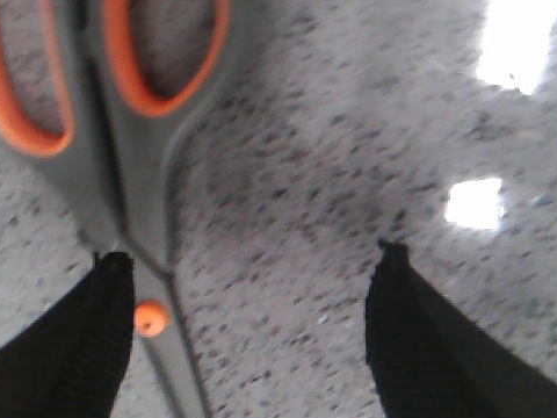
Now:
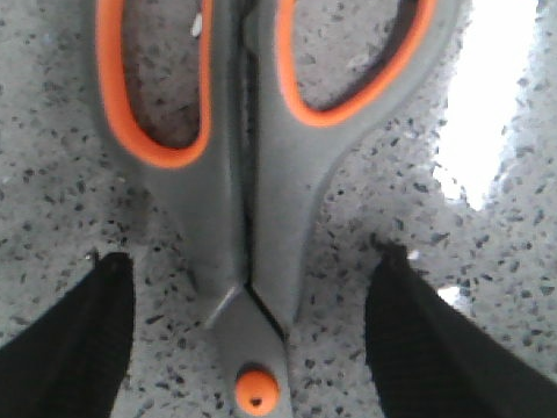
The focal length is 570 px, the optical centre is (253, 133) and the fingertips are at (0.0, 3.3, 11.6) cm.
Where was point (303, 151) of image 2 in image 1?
[149, 135]
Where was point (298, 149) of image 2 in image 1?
[145, 134]
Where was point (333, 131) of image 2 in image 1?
[170, 118]
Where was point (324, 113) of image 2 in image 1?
[163, 102]
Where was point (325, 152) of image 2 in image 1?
[167, 136]
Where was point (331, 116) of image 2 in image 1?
[168, 105]
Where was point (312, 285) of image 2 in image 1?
[185, 236]
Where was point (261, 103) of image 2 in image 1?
[109, 100]
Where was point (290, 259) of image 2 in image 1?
[156, 219]
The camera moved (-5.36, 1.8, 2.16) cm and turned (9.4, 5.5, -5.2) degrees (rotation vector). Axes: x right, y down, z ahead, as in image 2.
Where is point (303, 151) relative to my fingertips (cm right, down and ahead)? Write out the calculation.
Match in image 1: (149, 135)
Lens distortion: small
Corrected for the turn = (149, 135) rotated by (-9.4, -5.5, 5.2) degrees = (85, 218)
Disparity in x = 85 − 303 = -218 px
Pixels from centre = 85 − 253 = -168 px
Depth = (focal length × move right − pixels from centre × move ahead) ÷ disparity = (570 × (-5.36) − (-168) × 2.16) ÷ (-218) = (-3055.2 − (-362.88)) ÷ (-218) = -2692.32 ÷ (-218) = 12.4 cm
Right of the camera = (x − centre x) × depth ÷ focal length = (303 − 253) × 12.4 ÷ 570 = 1.1 cm
Down from the camera = (y − centre y) × depth ÷ focal length = (151 − 133) × 12.4 ÷ 570 = 0.4 cm
From the fingertips = (right, down, depth) − fingertips = (1.1, 0.4, 12.4) − (0.0, 3.3, 11.6) = (1.1, -2.9, 0.8) cm
Between the fingers? no
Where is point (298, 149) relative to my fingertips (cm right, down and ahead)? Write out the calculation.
Match in image 1: (145, 134)
Lens distortion: small
Corrected for the turn = (145, 134) rotated by (-9.4, -5.5, 5.2) degrees = (81, 217)
Disparity in x = 81 − 298 = -217 px
Pixels from centre = 81 − 253 = -172 px
Depth = (focal length × move right − pixels from centre × move ahead) ÷ disparity = (570 × (-5.36) − (-172) × 2.16) ÷ (-217) = (-3055.2 − (-371.52)) ÷ (-217) = -2683.68 ÷ (-217) = 12.4 cm
Right of the camera = (x − centre x) × depth ÷ focal length = (298 − 253) × 12.4 ÷ 570 = 1.0 cm
Down from the camera = (y − centre y) × depth ÷ focal length = (149 − 133) × 12.4 ÷ 570 = 0.3 cm
From the fingertips = (right, down, depth) − fingertips = (1.0, 0.3, 12.4) − (0.0, 3.3, 11.6) = (1.0, -3.0, 0.8) cm
Between the fingers? no
